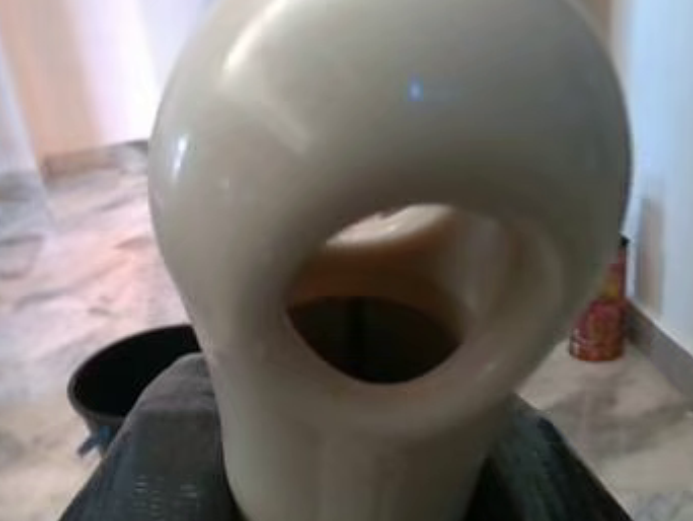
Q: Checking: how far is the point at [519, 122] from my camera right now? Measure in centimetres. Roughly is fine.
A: About 8 centimeters
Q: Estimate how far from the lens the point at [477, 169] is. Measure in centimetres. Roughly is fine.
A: About 8 centimeters
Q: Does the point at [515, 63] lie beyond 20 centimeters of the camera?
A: No
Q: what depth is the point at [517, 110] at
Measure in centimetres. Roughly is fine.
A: About 7 centimeters
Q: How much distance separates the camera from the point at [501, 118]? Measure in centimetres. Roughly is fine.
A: About 7 centimeters
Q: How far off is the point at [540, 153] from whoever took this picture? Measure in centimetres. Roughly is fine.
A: About 8 centimeters
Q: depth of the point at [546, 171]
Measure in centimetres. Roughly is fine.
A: About 8 centimeters
